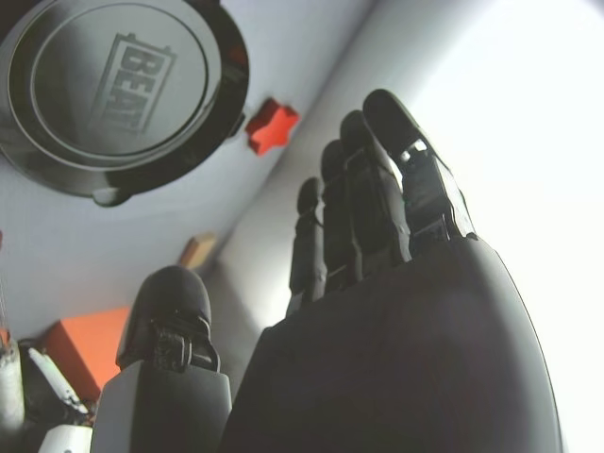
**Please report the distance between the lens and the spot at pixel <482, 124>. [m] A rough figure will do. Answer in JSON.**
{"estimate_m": 0.28}

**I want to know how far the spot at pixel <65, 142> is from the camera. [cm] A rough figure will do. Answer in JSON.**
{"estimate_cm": 18}

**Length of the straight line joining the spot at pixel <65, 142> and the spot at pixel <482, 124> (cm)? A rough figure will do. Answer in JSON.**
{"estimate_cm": 32}

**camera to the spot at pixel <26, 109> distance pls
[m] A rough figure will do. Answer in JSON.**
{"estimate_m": 0.15}

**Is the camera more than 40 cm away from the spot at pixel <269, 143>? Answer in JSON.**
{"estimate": false}

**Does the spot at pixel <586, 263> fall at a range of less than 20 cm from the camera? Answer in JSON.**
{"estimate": false}

